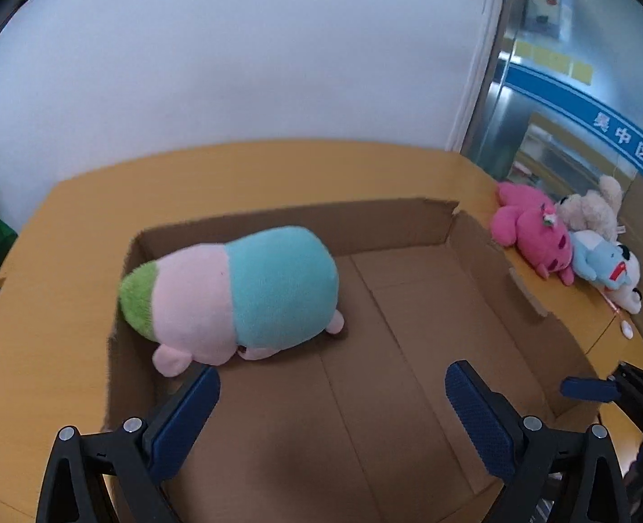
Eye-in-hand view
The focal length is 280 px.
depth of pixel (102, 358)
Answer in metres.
0.224 metres
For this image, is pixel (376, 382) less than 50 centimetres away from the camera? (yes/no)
yes
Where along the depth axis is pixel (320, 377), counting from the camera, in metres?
0.243 metres
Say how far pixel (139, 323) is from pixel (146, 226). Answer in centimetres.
28.2 centimetres
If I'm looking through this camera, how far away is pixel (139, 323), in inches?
7.1 inches
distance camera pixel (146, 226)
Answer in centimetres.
39.4 centimetres
